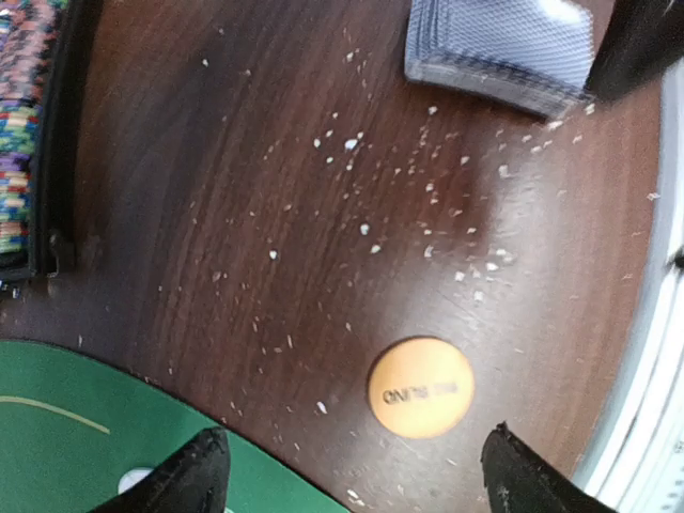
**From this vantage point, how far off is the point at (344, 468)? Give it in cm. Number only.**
15.5

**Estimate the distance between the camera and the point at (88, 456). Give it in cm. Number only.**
14.5

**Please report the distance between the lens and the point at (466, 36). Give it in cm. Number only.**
13.5

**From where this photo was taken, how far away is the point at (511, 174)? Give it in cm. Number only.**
16.2

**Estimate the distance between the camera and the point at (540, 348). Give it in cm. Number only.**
16.1

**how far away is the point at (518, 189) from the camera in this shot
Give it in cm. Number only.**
16.2

